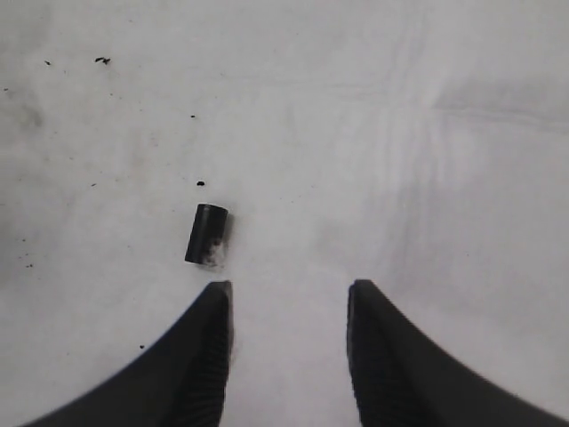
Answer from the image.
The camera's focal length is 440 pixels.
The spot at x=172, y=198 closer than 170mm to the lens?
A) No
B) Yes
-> A)
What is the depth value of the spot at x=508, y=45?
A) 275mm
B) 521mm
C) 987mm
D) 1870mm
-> A)
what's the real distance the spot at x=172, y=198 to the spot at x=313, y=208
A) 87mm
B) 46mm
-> A)
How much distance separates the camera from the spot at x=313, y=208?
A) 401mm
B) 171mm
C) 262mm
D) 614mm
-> C)
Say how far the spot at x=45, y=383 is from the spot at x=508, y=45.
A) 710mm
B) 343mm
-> B)
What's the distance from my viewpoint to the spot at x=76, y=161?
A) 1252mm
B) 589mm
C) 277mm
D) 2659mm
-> C)
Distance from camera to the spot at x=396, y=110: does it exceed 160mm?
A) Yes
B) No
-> A)
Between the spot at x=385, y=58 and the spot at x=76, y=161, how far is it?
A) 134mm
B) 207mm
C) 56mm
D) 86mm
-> B)
